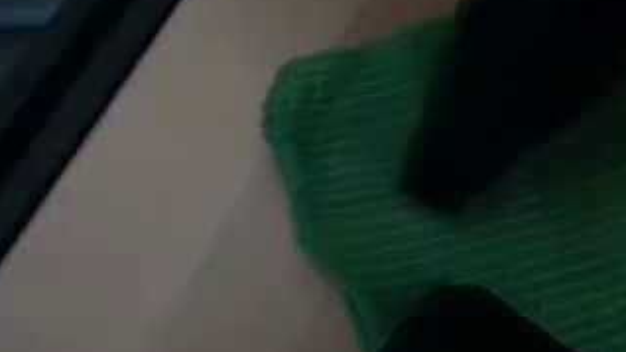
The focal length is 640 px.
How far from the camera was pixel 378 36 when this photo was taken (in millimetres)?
125

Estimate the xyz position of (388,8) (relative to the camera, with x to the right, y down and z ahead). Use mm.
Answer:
(15, -33, 127)

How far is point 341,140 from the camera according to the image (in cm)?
11.9

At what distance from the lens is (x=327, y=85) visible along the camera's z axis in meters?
0.122

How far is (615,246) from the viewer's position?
0.109 metres

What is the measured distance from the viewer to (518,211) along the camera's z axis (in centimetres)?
11.3

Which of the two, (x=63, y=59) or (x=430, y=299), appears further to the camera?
(x=63, y=59)

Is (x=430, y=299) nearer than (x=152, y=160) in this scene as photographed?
Yes

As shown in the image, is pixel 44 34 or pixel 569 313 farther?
pixel 44 34

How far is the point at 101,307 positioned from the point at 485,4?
8.1 cm

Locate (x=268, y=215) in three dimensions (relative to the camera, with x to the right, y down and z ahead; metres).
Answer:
(-0.007, 0.007, 0.116)

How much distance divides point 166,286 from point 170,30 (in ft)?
0.164

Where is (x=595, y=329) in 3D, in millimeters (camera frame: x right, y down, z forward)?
(49, 27, 105)

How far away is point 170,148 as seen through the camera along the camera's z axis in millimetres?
122

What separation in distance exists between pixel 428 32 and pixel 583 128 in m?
0.035

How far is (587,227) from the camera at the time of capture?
0.363 feet

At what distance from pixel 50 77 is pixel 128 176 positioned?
0.089 feet

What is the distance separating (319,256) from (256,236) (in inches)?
0.46

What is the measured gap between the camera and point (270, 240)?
0.114 m

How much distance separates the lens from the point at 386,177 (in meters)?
0.117

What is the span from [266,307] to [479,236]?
0.129ft
